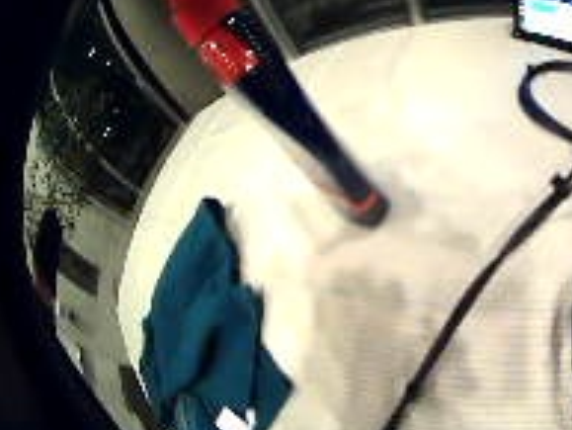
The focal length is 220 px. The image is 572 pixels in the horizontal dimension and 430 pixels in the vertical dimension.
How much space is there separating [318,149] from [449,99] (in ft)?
0.628

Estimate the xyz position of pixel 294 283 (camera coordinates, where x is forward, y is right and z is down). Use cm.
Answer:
(21.3, 0.6, 6.4)

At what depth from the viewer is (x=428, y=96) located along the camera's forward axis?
20.4cm

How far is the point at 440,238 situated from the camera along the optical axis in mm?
139

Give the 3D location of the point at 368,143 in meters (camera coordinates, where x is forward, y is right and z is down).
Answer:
(0.227, 0.087, -0.079)

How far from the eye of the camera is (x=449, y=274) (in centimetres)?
12.5

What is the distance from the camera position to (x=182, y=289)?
304 mm

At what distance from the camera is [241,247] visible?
0.945 feet

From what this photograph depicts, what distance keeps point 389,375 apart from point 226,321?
0.172 metres

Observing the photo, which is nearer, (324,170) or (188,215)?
(324,170)

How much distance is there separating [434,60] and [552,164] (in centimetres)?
23.9

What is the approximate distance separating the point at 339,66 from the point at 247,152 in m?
0.241

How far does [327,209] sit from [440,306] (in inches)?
5.43

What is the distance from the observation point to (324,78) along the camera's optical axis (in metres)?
0.382

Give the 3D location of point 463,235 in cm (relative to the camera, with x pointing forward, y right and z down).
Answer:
(12.7, 12.4, 1.8)

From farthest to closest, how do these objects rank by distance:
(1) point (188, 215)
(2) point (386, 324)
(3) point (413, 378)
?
(1) point (188, 215), (2) point (386, 324), (3) point (413, 378)

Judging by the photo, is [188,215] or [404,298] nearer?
[404,298]

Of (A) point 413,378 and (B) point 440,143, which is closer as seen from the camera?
(A) point 413,378

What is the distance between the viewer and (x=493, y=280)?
100mm

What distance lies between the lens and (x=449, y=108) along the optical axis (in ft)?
0.586

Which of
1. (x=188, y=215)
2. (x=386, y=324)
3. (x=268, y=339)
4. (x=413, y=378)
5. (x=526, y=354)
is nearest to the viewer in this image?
(x=526, y=354)

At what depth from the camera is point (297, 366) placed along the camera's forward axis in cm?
17.6

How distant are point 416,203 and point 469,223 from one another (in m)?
0.049
